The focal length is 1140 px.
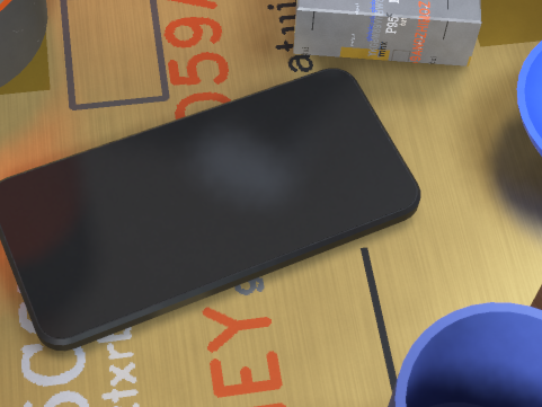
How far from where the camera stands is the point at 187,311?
417 mm

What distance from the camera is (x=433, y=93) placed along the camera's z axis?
47.2 centimetres

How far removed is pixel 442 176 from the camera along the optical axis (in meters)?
0.451

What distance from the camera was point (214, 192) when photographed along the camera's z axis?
43.4cm

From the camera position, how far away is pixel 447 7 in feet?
1.500

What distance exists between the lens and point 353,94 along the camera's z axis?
46.0 centimetres

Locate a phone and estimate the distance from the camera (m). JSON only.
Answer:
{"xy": [198, 206], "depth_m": 0.431}

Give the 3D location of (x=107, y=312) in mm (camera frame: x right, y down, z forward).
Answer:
(-58, 39, 407)

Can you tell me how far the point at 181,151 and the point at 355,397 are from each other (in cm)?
11.7

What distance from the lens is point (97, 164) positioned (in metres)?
0.439

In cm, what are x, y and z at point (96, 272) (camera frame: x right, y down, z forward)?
(-6.3, 2.5, 41.5)

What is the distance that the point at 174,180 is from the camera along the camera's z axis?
1.430ft
